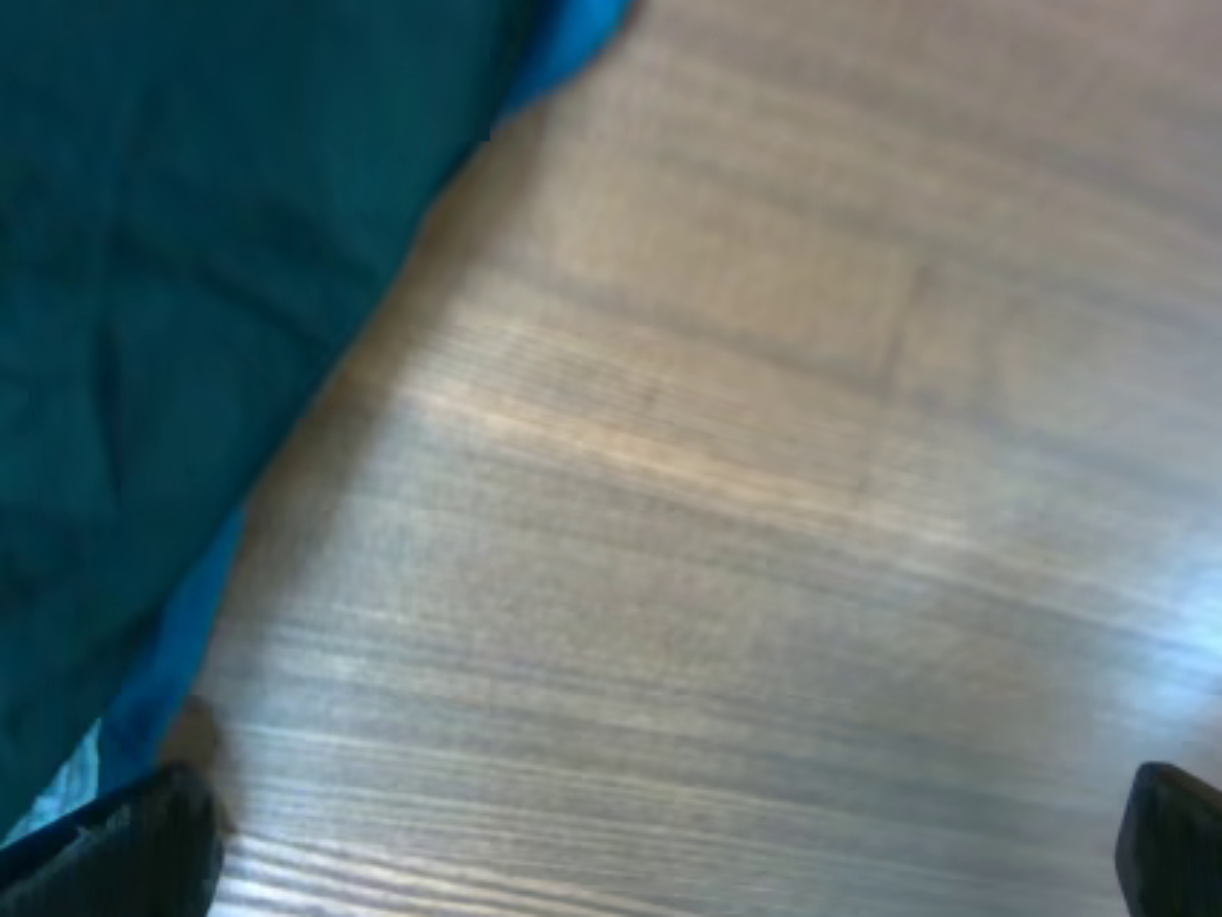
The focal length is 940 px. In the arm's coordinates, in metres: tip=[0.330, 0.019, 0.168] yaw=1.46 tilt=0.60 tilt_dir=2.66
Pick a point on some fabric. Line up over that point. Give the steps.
Fabric: at (108, 157)
Where the gripper would land: (520, 651)
Offset right in the picture ≈ -0.099 m
Offset up in the picture ≈ 0.115 m
Picture right, in the arm's axes = (cos(yaw), sin(yaw)) = (cos(1.46), sin(1.46)) = (0.111, 0.994)
Picture up, in the arm's axes = (-sin(yaw), cos(yaw)) = (-0.994, 0.111)
Move = offset right * picture right + offset up * picture up = -0.099 * (0.111, 0.994) + 0.115 * (-0.994, 0.111) = (-0.125, -0.086) m
Target = tip + move = (0.330, 0.019) + (-0.125, -0.086) = (0.205, -0.067) m
Length of the move = sqrt((-0.125)^2 + (-0.086)^2) = 0.152 m
Lined up before the move (within 0.02 m)? 0.152 >= 0.02, so no
